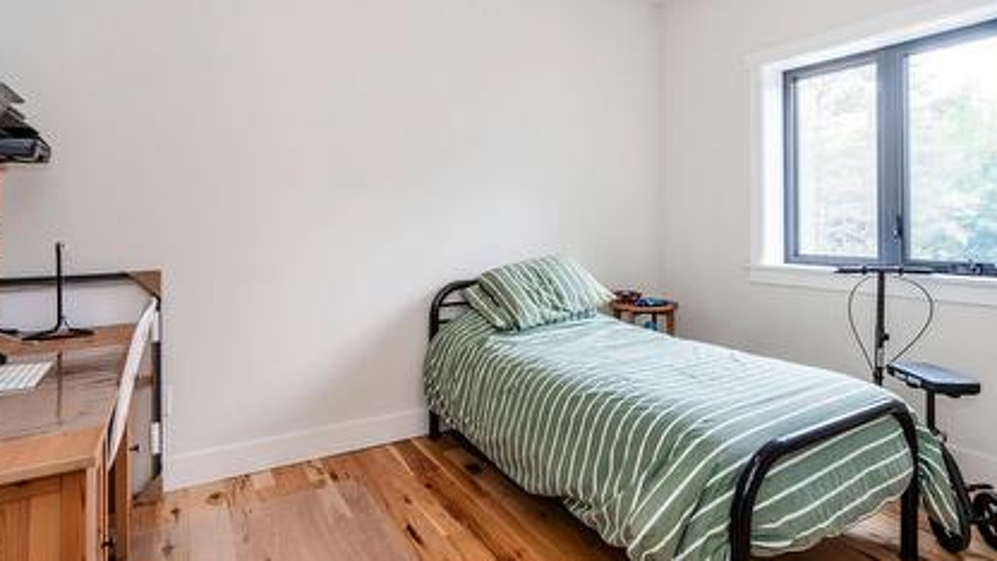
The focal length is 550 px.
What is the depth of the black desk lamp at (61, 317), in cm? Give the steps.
Opposite edges: (61, 242), (25, 341)
Real size ≈ 38.9 cm
Apparent size = √((61 − 25)² + (341 − 242)²) = 105 px
Depth = focal length × real size / apparent size = 550 × 38.9 / 105 = 203.8 cm
